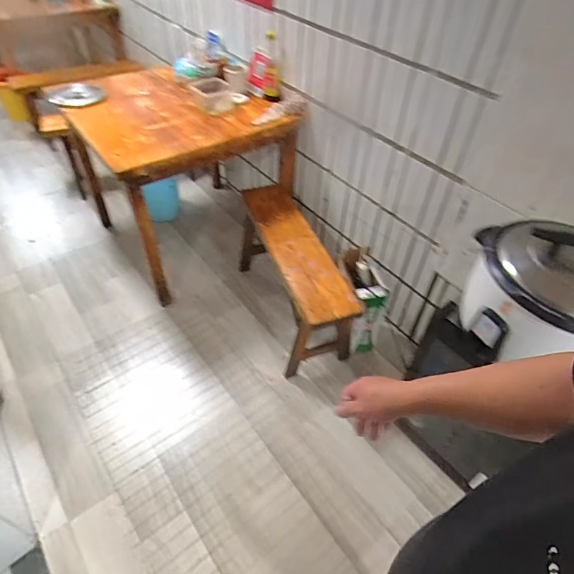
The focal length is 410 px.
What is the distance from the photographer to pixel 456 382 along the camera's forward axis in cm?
52.8

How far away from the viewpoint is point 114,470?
1253mm

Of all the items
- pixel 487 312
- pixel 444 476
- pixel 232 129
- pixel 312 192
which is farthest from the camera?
pixel 312 192

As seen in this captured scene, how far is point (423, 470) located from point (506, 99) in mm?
1146

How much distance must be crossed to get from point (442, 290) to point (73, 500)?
134.9cm

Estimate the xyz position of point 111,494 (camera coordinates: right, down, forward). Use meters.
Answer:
(-0.519, 0.614, 1.224)

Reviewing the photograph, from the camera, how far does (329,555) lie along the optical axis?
45.21 inches

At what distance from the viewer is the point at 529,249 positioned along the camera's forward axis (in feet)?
2.804

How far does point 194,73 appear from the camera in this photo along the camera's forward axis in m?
1.520

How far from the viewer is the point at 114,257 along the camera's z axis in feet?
6.795

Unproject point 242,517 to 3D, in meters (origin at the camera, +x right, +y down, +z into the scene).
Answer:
(-0.126, 0.660, 1.176)

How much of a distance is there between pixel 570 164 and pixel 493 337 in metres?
0.591

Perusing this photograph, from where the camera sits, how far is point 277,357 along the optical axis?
1.631m

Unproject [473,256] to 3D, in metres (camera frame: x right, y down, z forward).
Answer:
(0.563, -0.093, 1.208)

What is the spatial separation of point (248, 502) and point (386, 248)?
0.983 metres

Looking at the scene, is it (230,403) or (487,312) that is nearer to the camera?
(487,312)

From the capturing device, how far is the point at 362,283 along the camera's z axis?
4.837ft

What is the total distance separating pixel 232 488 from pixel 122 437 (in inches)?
16.39

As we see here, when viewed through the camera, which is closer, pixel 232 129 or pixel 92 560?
pixel 92 560

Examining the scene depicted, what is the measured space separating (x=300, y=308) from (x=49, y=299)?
120.7 cm

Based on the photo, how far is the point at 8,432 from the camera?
1295mm

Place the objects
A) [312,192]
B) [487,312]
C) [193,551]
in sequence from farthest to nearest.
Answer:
[312,192] → [193,551] → [487,312]

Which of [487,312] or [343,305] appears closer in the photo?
[487,312]
